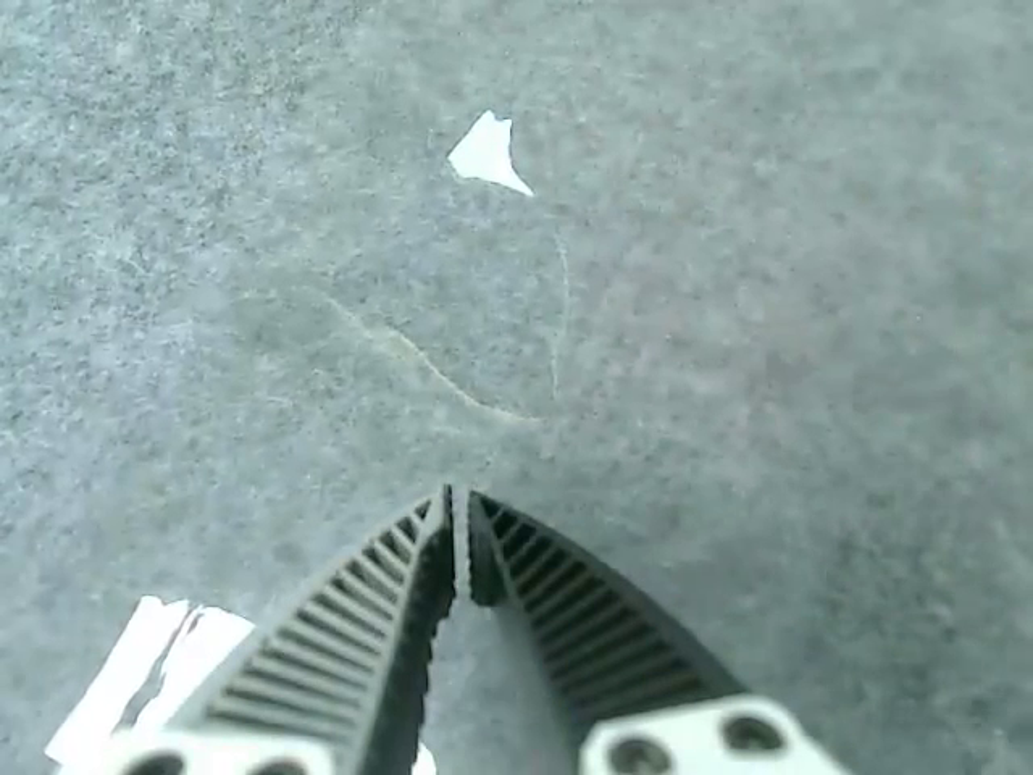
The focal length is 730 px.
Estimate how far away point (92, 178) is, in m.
0.165
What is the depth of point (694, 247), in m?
0.156
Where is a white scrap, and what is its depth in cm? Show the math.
Pixel: (486, 152)
Edges: (489, 181), (506, 118)
Span in pixels = √((506 − 489)² + (181 − 118)²) = 65 px
Physical span ≈ 1.6 cm
Distance = focal length × physical span ÷ span in pixels = 730 × 1.6 ÷ 65 = 18.0 cm
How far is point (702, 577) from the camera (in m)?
0.141
